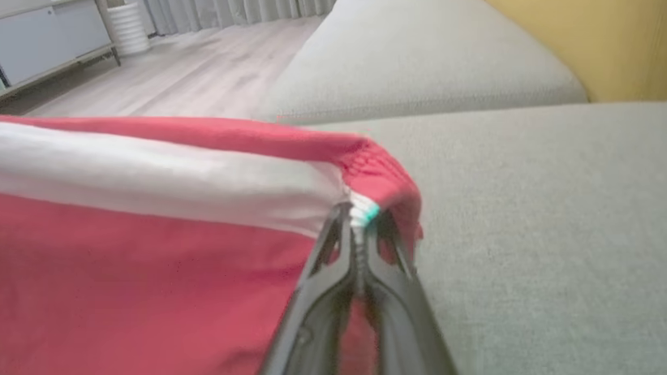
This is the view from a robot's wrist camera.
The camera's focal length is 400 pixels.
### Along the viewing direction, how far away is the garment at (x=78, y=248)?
approximately 4.8 inches

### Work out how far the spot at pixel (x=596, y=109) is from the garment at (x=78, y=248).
approximately 19.4 inches

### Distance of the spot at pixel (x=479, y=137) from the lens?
approximately 15.2 inches

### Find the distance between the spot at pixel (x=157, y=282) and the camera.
approximately 4.8 inches

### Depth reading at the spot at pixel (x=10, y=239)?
approximately 4.8 inches

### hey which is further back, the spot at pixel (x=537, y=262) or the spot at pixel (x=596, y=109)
the spot at pixel (x=596, y=109)

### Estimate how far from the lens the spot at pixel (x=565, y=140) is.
approximately 14.1 inches

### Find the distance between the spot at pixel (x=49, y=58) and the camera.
approximately 92.7 inches

